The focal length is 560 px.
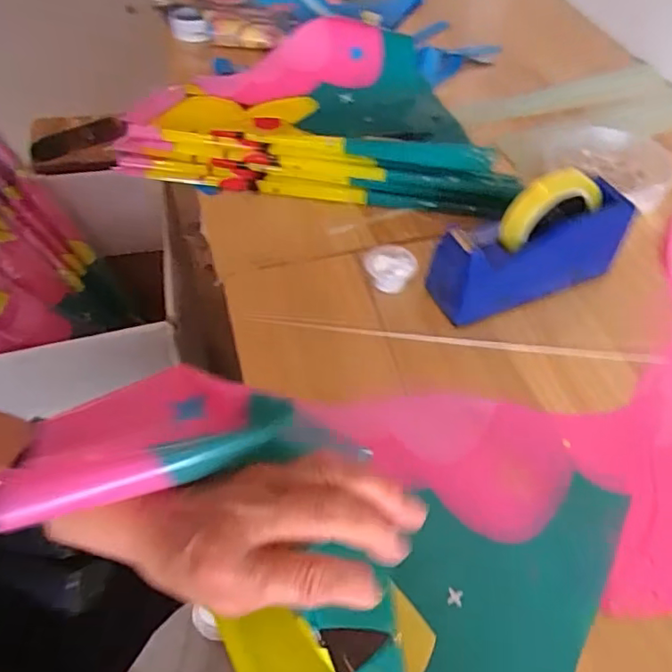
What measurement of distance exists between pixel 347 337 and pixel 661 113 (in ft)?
2.19

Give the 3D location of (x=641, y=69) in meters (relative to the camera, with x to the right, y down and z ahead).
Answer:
(0.509, -0.444, 0.942)

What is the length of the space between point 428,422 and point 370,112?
0.55 meters

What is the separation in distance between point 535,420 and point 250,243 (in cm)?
37.7

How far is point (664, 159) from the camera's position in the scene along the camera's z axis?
27.78 inches

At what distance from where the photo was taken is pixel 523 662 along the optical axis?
1.311 ft

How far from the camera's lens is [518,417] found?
20.54 inches

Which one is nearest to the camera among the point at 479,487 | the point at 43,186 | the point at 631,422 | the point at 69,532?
the point at 69,532

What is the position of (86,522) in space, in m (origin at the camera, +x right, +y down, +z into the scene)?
(-0.132, 0.098, 0.298)

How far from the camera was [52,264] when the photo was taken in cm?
89.2

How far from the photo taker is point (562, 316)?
60.0cm

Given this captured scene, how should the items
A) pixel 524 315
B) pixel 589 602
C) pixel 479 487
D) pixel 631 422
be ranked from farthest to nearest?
pixel 524 315 > pixel 631 422 > pixel 479 487 > pixel 589 602

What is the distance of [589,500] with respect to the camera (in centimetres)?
47.9

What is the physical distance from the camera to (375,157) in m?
0.71

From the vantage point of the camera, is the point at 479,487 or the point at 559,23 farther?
the point at 559,23

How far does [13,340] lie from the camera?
68.9cm

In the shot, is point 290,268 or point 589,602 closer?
point 589,602

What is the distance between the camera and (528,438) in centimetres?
51.0

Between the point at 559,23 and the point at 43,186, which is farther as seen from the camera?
the point at 559,23

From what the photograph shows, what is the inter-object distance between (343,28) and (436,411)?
682 millimetres

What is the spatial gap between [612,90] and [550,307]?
51.2 centimetres

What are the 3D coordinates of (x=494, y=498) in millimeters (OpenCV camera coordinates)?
(132, 136, 473)

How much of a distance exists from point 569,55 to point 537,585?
40.18 inches
